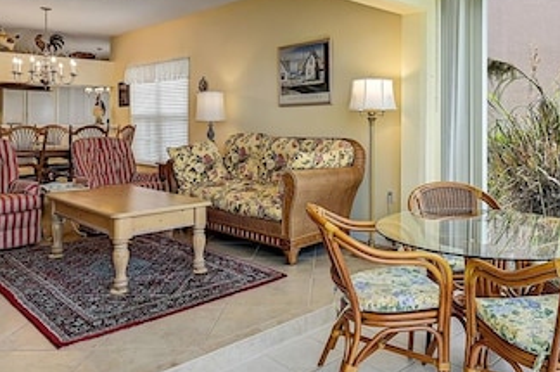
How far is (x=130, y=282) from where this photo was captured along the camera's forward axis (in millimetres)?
3737

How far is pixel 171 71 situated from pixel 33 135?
2.05m

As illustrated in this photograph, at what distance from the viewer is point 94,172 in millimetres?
5807

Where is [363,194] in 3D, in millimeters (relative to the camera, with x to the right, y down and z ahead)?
(848, 71, 4715)

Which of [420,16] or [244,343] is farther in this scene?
[420,16]

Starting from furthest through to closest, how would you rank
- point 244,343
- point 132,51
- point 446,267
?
point 132,51
point 244,343
point 446,267

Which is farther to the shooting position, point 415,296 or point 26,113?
point 26,113

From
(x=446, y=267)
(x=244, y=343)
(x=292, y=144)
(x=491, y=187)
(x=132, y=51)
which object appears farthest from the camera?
(x=132, y=51)

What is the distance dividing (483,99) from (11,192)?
4375mm

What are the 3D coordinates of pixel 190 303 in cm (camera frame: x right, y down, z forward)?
(-53, 72, 331)

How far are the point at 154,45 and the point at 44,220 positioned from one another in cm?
353

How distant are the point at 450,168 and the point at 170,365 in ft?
8.16

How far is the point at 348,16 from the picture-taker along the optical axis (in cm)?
465

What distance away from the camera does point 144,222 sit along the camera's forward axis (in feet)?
11.8

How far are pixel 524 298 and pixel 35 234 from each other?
436 centimetres

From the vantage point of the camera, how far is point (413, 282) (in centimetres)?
230

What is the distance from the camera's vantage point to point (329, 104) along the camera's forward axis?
16.4 ft

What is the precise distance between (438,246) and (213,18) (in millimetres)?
5519

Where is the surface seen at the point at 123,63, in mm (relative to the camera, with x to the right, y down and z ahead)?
(-2784, -2293, 9113)

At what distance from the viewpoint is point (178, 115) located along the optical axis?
768cm

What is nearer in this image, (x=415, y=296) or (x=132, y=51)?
(x=415, y=296)

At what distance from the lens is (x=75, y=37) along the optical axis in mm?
9061

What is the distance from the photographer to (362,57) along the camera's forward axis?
4.57m
